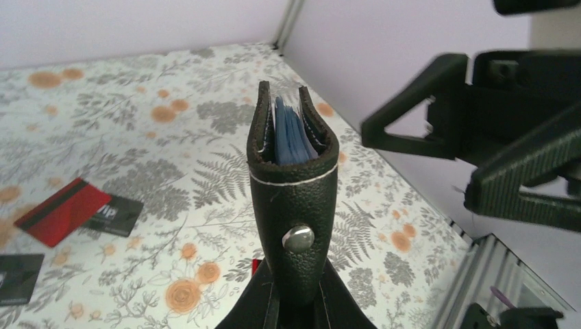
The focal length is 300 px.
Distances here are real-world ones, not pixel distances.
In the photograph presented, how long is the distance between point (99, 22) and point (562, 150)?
614mm

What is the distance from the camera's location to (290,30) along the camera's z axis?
0.82 m

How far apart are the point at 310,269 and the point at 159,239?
37.6 centimetres

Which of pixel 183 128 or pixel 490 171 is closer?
pixel 490 171

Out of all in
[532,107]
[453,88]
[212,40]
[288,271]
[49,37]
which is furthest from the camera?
[212,40]

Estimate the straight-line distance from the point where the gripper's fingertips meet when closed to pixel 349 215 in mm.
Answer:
459

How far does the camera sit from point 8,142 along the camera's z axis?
1.268 ft

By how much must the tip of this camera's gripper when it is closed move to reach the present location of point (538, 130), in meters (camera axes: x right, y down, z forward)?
(0.082, -0.046, 0.005)

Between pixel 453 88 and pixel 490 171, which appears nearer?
pixel 490 171

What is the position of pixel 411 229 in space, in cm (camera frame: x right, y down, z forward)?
(23.4, 13.0, 57.8)

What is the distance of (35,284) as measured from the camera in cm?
31.1

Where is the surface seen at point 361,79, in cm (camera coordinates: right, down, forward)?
(17.2, -20.6, 73.1)

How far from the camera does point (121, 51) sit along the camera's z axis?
1.818 feet

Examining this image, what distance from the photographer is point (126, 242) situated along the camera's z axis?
0.37 meters

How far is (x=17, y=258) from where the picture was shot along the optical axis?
318 millimetres

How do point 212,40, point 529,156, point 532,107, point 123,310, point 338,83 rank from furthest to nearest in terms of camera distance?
point 338,83, point 212,40, point 123,310, point 532,107, point 529,156

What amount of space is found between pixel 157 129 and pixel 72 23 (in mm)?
208

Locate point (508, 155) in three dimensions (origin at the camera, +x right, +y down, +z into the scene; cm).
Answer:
(7.2, -0.3, 9.8)

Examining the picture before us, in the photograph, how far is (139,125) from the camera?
0.48 metres

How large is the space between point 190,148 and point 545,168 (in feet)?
1.55

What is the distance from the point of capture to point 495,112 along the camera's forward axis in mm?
170

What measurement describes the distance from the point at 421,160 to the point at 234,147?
0.45 metres

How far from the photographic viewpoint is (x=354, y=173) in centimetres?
61.6

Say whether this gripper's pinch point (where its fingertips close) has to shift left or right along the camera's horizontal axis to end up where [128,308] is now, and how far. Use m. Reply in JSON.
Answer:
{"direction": "left", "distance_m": 0.185}

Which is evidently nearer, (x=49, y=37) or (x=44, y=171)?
(x=44, y=171)

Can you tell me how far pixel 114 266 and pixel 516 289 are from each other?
709mm

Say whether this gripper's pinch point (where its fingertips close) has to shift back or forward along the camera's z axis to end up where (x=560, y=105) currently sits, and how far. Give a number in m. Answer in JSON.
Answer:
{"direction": "forward", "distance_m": 0.042}
